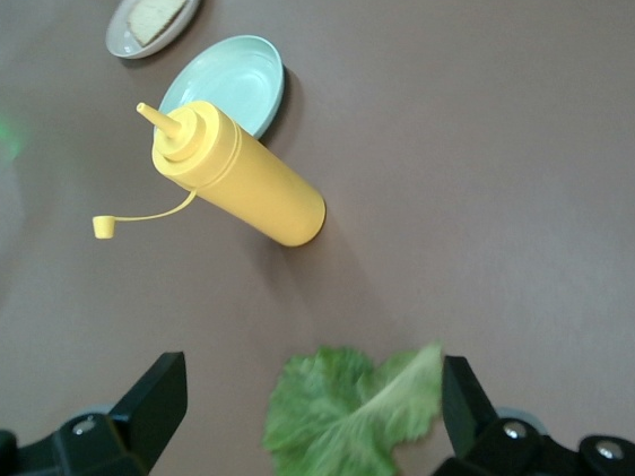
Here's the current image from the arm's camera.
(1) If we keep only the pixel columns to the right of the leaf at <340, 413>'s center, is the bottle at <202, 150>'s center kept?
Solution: No
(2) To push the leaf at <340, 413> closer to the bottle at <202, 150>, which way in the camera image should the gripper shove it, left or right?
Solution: Left
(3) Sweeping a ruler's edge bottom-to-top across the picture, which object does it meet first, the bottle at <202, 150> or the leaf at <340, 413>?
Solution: The leaf
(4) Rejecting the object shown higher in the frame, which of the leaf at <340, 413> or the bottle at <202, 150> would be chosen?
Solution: The leaf
